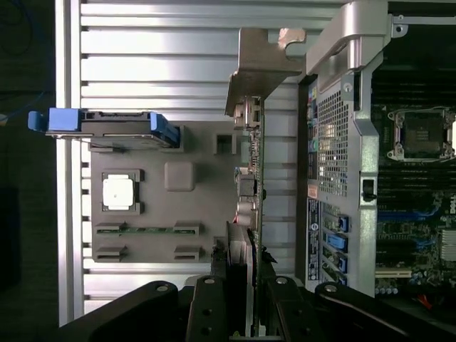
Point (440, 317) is 2 inches above the table.
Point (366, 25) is 6 inches above the table.
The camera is 16 inches above the table.
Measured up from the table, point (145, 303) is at 13 inches.
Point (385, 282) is 0 inches above the table.
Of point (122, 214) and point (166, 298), point (166, 298) is higher.
